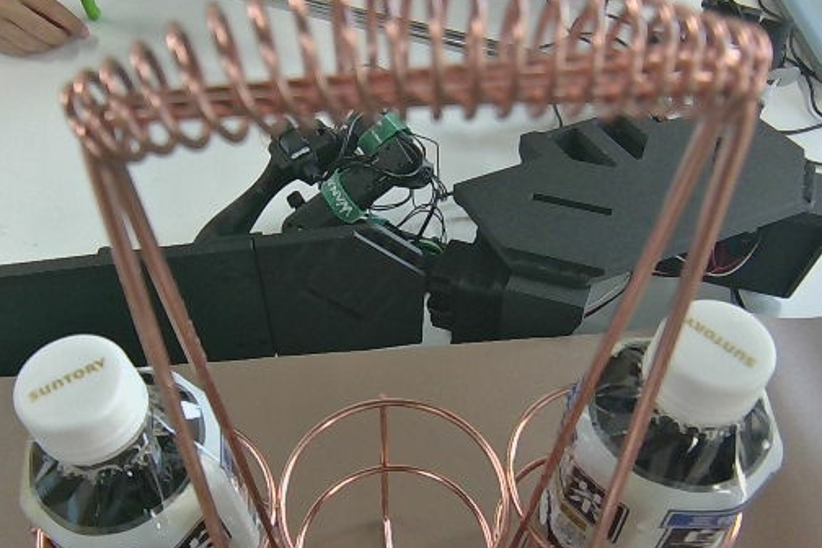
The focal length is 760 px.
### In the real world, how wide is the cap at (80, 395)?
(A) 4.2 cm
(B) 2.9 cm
B

